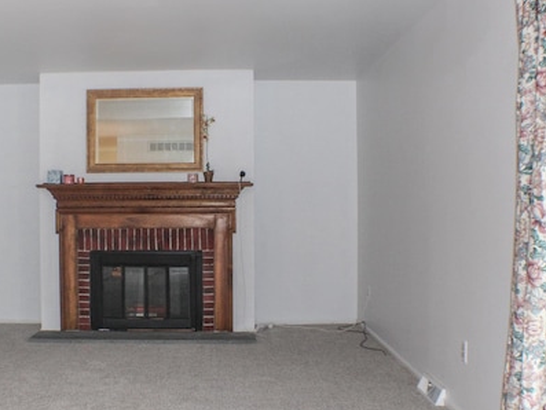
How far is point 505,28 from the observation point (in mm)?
2936

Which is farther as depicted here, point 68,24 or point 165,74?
point 165,74

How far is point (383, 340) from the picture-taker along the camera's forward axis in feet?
17.2

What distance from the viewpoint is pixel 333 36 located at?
4623 mm

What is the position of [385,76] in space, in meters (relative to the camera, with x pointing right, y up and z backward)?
(0.85, 0.97, -5.12)

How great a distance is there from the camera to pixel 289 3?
3888 mm

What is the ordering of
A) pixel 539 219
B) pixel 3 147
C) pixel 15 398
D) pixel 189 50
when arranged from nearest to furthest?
pixel 539 219
pixel 15 398
pixel 189 50
pixel 3 147

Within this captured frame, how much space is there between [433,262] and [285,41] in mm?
1900

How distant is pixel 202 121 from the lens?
5776 millimetres

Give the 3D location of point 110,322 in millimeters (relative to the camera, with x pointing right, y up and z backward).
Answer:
(-1391, -1009, -5700)

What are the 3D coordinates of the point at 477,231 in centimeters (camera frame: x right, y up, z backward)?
(99, -13, -323)

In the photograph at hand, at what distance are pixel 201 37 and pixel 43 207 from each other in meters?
2.25

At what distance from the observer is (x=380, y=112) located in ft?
17.4

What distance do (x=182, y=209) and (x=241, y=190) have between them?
518 mm

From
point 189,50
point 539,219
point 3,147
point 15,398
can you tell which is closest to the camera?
point 539,219

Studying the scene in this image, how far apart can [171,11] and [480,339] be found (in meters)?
2.54

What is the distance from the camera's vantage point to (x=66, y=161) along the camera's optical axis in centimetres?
583

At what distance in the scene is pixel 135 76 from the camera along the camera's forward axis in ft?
19.0

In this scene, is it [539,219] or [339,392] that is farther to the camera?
[339,392]

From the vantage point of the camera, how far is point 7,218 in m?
6.22

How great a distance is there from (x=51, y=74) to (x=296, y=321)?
10.0 ft

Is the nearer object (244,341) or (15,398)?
(15,398)

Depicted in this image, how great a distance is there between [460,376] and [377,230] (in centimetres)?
207
